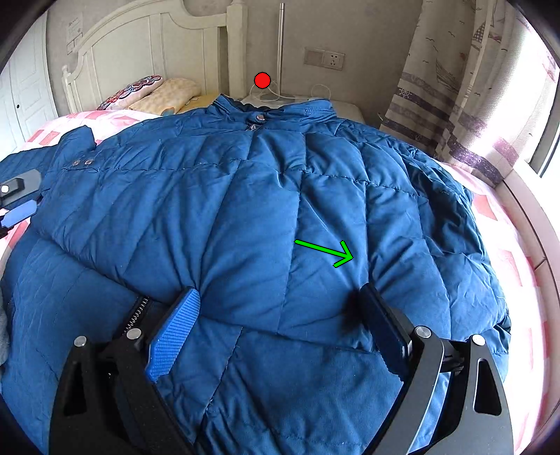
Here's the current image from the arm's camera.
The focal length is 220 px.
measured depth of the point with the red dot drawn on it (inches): 32.4
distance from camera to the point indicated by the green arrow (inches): 4.7
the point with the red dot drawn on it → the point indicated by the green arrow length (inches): 39.8
